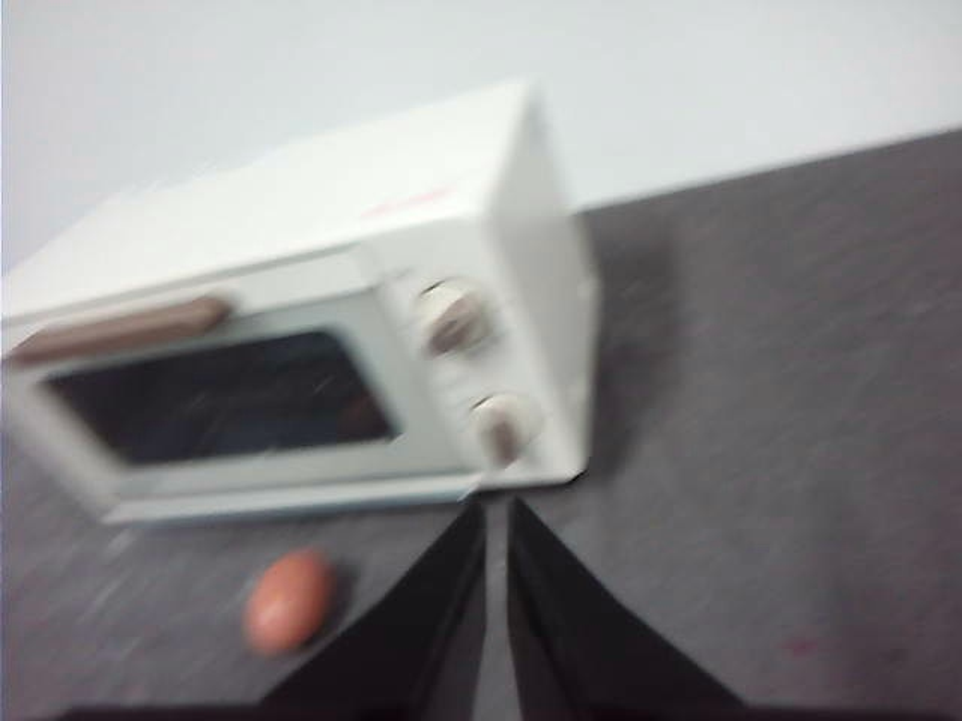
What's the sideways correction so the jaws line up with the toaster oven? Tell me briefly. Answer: For the toaster oven: 7.4 centimetres to the left.
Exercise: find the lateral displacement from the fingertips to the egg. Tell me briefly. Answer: I'd say 11.3 centimetres to the left.
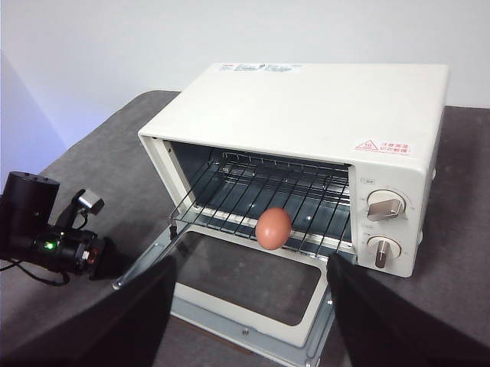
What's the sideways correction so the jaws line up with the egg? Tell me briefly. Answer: For the egg: 2.7 centimetres to the right.
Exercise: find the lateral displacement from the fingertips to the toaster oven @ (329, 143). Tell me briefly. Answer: I'd say 8.2 centimetres to the right.
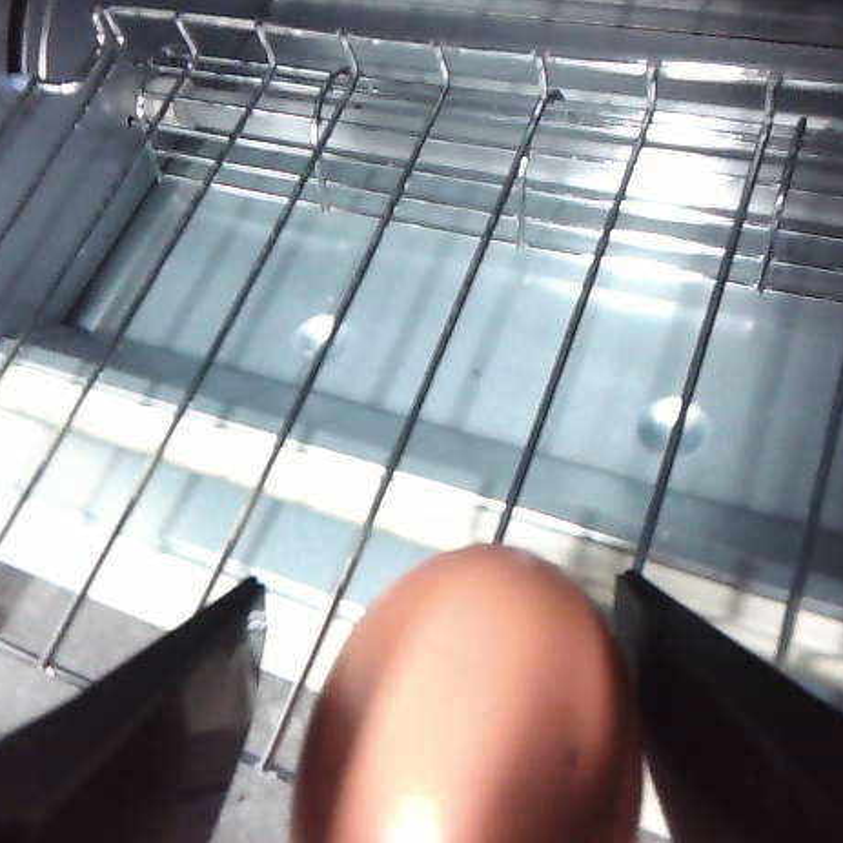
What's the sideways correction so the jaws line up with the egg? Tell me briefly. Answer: For the egg: 0.3 centimetres to the right.
